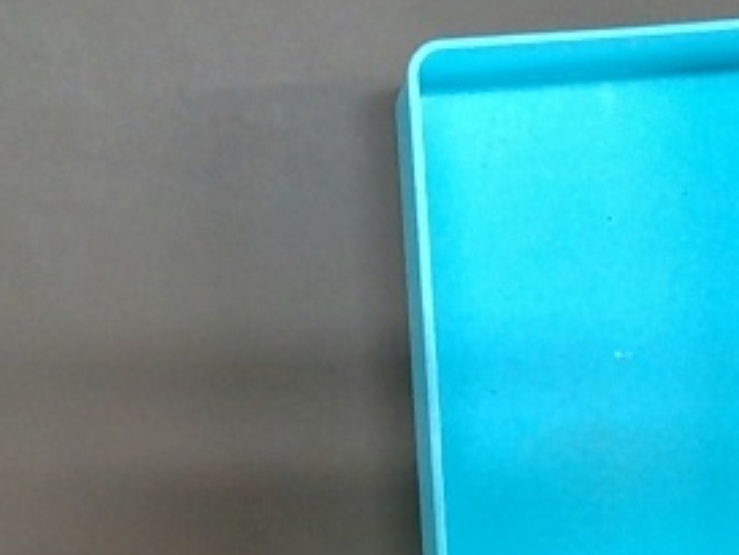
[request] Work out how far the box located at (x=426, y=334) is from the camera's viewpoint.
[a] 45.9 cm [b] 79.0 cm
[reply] a
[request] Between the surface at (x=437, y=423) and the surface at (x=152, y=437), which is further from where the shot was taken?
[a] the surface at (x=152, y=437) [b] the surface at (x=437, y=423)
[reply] a
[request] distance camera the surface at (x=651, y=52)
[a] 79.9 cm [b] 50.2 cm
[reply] b
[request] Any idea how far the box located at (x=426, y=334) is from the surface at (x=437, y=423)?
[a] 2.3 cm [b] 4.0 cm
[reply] b
